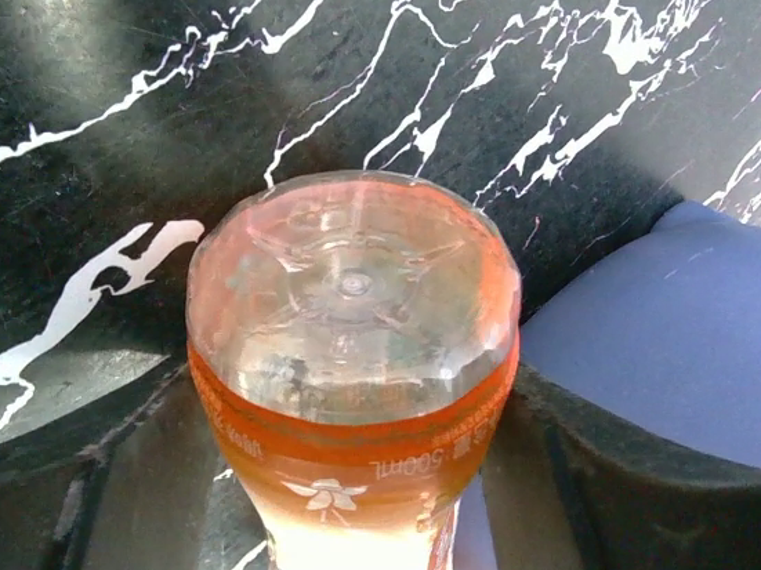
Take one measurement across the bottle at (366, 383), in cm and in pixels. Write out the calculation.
Actual size ≈ 5.7 cm
Edge pixels: (195, 383), (511, 383)
Size in pixels = 511 − 195 = 316 px
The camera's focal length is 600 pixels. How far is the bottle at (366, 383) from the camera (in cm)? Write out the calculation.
Depth = focal length × actual size / size in pixels = 600 × 5.7 / 316 = 10.8 cm
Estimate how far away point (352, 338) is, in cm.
9.9
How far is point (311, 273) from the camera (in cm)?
10.6
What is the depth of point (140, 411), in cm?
9.3
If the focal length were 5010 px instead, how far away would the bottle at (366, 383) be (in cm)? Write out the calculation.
Depth = focal length × actual size / size in pixels = 5010 × 5.7 / 316 = 90.4 cm
